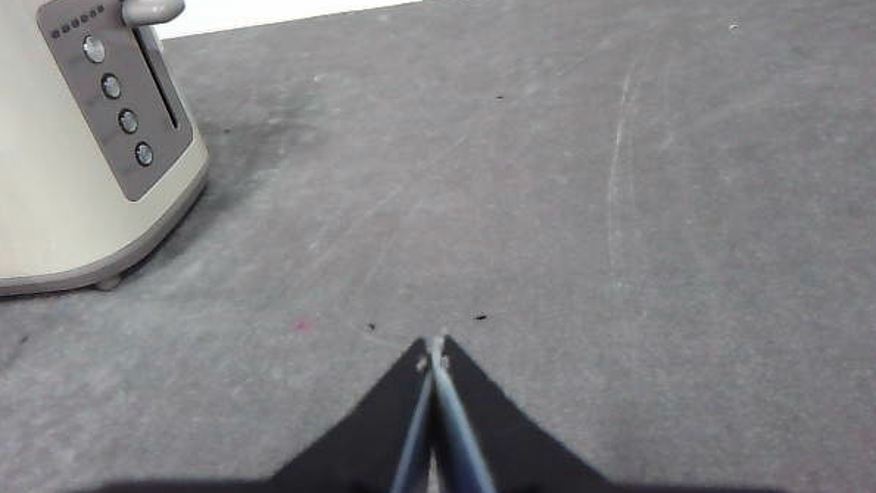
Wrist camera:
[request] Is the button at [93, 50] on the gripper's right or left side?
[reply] Left.
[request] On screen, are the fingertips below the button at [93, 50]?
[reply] Yes.
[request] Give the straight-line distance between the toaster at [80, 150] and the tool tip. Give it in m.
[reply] 0.289 m.
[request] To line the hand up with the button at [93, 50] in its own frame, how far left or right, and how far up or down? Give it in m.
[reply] Left 0.176 m; up 0.032 m.
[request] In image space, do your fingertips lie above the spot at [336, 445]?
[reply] Yes.
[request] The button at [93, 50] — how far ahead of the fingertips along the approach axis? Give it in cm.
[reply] 24.9 cm.
